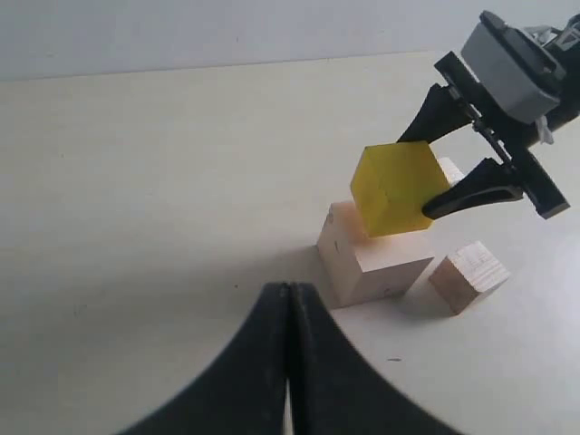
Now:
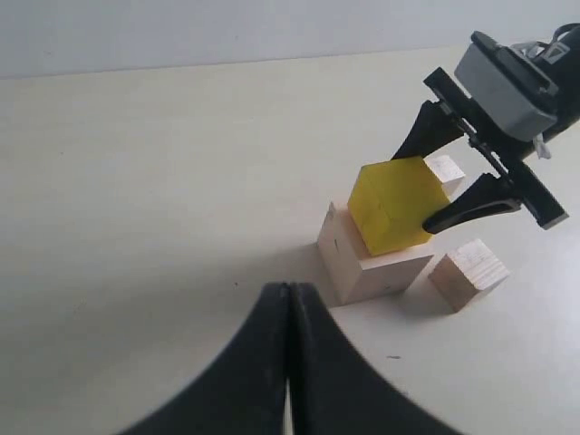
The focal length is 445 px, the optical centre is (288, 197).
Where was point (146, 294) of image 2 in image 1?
[145, 296]
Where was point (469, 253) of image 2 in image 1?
[469, 255]
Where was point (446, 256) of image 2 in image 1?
[446, 258]
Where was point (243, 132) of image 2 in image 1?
[243, 134]
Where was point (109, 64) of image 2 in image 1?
[109, 67]
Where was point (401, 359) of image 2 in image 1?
[401, 361]
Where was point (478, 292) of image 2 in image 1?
[478, 294]
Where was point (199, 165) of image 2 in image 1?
[199, 167]
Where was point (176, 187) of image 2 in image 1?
[175, 189]
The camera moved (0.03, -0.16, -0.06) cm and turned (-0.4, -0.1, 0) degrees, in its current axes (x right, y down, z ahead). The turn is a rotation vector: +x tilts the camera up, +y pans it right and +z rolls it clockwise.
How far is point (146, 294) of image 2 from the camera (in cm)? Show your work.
Same point in image 1: (145, 296)
Lens distortion: small
Without the rotation = (145, 296) rotated by (0.4, 0.1, 0) degrees = (146, 293)
Shift in y = 293 − 294 = -1 px, too small to triangulate
Depth by eye ≈ 44.0 cm
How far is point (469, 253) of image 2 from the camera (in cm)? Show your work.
Same point in image 1: (469, 255)
Lens distortion: small
Without the rotation = (469, 255) rotated by (0.4, 0.1, 0) degrees = (470, 252)
Shift in x = 470 − 469 = 1 px, too small to triangulate
Depth by eye ≈ 47.2 cm
